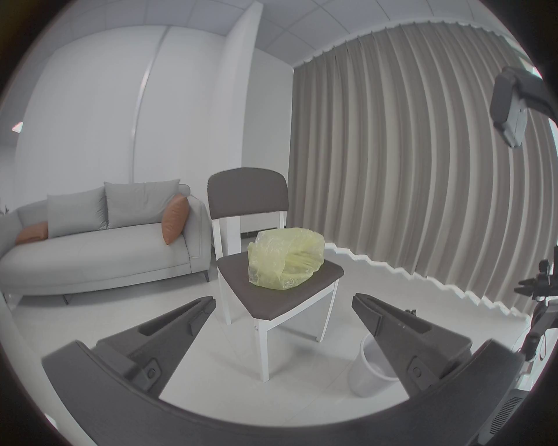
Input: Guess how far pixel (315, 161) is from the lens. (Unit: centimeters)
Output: 200.2
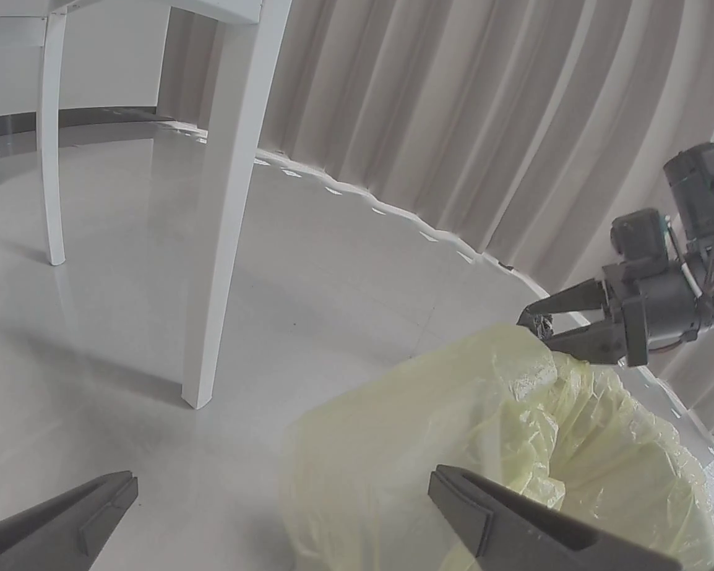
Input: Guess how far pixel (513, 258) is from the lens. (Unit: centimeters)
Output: 128.9
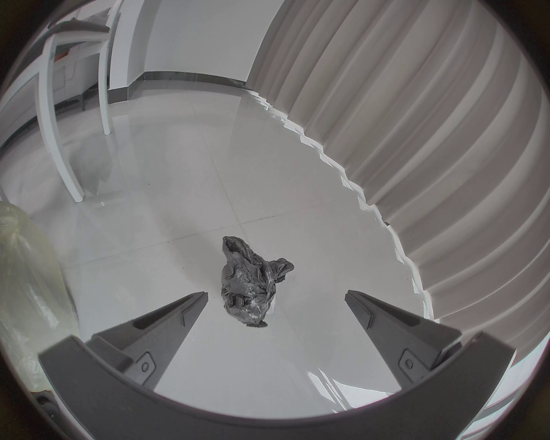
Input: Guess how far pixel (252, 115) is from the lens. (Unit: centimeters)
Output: 91.6
